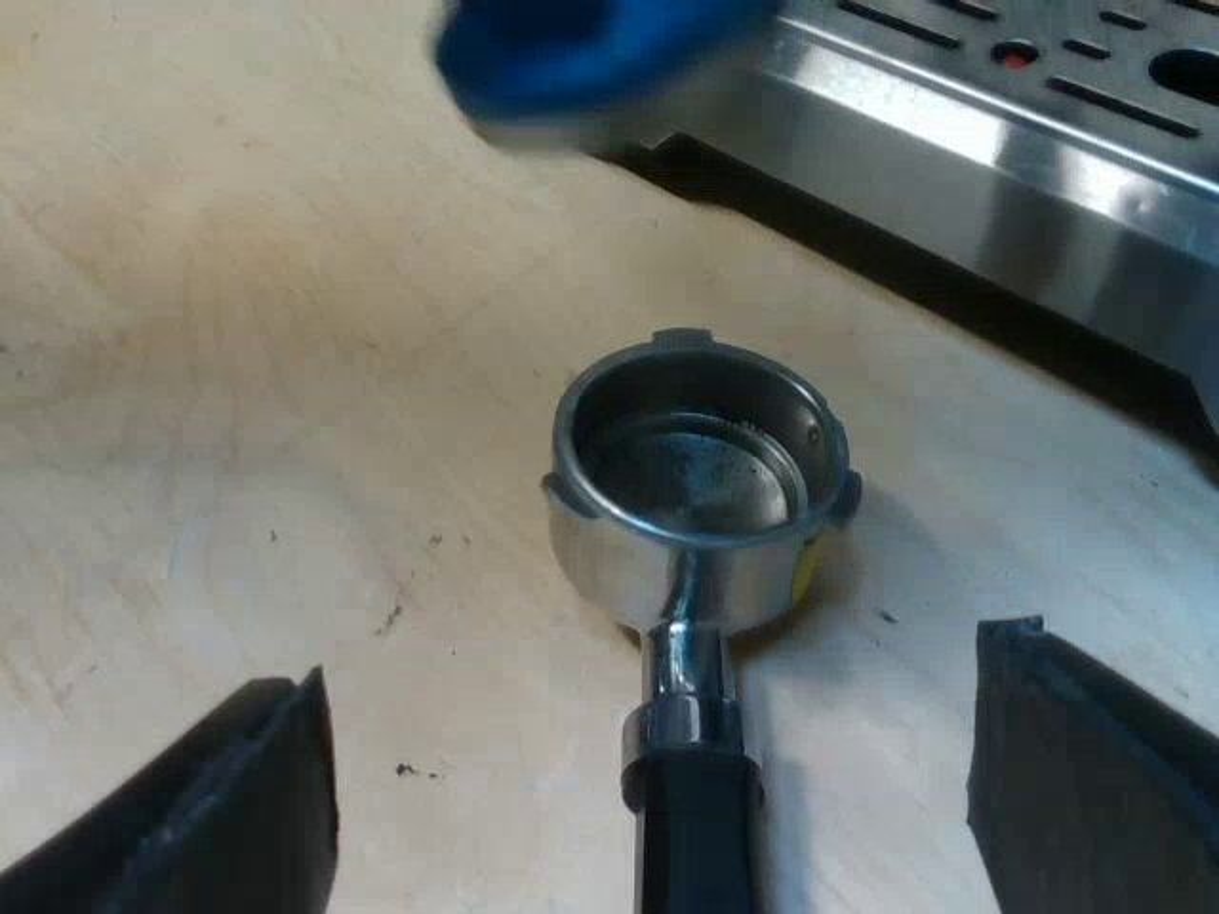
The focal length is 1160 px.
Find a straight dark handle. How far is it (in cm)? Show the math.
Location: (696, 798)
Opposite edges: (639, 832), (751, 832)
Apparent span = 751 - 639 = 112 px
Physical span ≈ 2.0 cm
Distance = focal length * physical span / apparent span = 1160 * 2.0 / 112 = 20.7 cm
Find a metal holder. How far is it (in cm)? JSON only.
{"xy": [696, 484], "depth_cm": 26.4}
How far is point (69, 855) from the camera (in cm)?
7.3
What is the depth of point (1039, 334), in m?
0.30
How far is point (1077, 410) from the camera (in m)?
0.28
